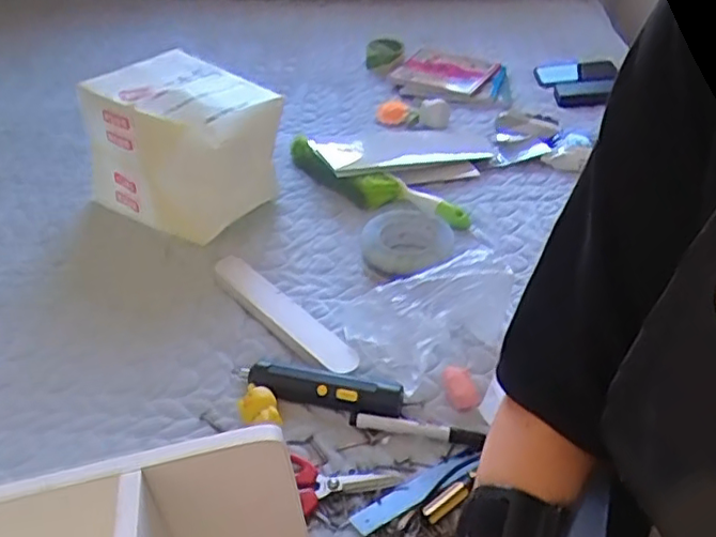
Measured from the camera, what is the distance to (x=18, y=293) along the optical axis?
0.819 m

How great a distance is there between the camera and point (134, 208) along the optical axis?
0.929m

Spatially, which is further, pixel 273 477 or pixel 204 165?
pixel 204 165

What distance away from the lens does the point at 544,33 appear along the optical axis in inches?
55.72

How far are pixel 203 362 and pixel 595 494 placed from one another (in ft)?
1.638

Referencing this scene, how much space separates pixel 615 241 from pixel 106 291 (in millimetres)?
677

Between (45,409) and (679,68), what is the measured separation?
0.658 m

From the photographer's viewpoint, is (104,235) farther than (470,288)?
Yes

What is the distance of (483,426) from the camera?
0.653 metres

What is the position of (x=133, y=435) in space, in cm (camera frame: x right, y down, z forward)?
(-22.2, 16.5, 65.4)

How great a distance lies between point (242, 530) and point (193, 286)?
0.456 meters

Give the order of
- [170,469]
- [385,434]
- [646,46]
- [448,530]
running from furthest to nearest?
[385,434] > [448,530] > [170,469] > [646,46]

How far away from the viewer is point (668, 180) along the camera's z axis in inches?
9.80

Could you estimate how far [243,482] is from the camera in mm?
393

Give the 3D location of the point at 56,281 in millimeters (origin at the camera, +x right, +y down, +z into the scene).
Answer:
(-383, 17, 843)

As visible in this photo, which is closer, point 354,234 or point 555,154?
point 354,234

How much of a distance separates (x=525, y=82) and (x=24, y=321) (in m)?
1.004

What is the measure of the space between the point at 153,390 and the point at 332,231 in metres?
0.349

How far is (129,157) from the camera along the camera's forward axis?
2.875 feet

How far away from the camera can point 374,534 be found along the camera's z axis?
22.28 inches

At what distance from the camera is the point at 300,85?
1.474 m

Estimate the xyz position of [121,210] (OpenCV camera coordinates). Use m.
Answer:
(-0.332, -0.082, 0.932)

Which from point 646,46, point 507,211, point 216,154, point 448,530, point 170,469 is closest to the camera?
point 646,46
